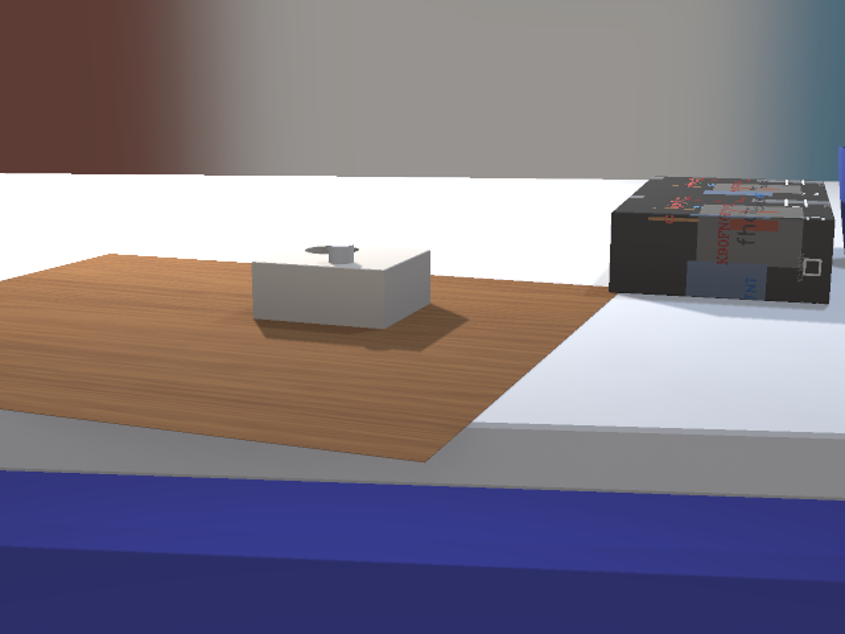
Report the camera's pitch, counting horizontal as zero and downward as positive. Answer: 12 deg.
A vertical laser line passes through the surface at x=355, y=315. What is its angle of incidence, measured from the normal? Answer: 90 deg.
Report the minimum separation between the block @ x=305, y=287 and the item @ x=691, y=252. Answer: 4.9 inches.
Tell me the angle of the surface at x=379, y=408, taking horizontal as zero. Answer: 0 deg.
